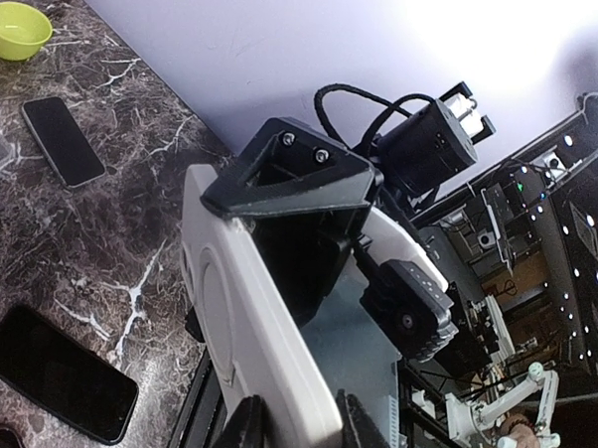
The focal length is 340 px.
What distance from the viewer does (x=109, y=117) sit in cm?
45.8

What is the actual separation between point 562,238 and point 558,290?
0.936m

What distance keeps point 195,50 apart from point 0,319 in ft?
2.092

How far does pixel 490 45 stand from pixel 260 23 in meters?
0.473

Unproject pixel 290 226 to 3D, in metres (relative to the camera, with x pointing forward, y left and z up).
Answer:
(0.206, 0.005, -0.002)

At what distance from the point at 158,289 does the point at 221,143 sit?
383 millimetres

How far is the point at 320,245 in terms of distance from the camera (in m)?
0.198

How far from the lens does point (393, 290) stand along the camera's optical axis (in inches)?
6.75

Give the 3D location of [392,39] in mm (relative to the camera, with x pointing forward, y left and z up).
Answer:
(592, -187, 366)

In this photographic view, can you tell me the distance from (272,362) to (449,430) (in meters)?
0.979

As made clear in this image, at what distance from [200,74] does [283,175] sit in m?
0.621

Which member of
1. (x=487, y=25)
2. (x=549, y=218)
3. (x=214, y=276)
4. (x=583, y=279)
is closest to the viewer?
(x=214, y=276)

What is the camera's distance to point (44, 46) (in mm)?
395

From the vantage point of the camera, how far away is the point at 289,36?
0.618 m

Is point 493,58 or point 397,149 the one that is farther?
point 493,58

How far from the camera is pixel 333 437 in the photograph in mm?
73

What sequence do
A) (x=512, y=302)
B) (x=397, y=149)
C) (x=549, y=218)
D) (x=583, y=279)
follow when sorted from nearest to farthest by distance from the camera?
(x=397, y=149) → (x=583, y=279) → (x=549, y=218) → (x=512, y=302)

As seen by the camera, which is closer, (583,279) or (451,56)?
(451,56)

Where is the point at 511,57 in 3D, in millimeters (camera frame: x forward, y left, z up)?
(560, -444, 349)

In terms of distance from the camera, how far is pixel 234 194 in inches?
5.26

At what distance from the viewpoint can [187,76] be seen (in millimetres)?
686

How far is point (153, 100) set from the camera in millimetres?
568

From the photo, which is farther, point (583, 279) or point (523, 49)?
point (583, 279)
